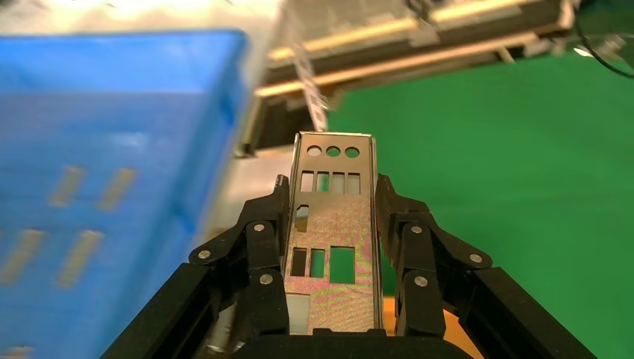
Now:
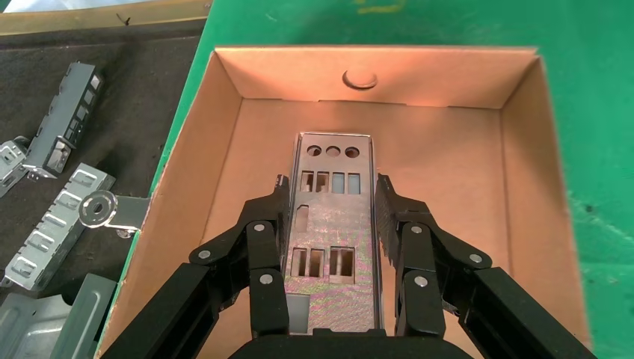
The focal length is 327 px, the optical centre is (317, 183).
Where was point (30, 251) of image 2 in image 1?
out of view
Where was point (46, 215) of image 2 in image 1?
out of view
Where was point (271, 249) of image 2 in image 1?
on the gripper
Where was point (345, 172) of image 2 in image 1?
moved
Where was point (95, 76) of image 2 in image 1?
hidden
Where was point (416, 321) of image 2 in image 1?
on the gripper
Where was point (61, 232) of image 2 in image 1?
out of view
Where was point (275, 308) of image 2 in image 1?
on the gripper
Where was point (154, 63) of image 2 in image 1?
hidden
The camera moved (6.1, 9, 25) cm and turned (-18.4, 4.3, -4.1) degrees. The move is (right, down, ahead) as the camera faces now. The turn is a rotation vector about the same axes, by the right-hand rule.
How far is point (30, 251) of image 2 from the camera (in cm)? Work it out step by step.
Same point in image 1: out of view, so can't triangulate
Depth by eye ≈ 25.6 cm
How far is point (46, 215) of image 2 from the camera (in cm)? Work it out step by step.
Same point in image 1: out of view, so can't triangulate
Depth by eye ≈ 26.9 cm
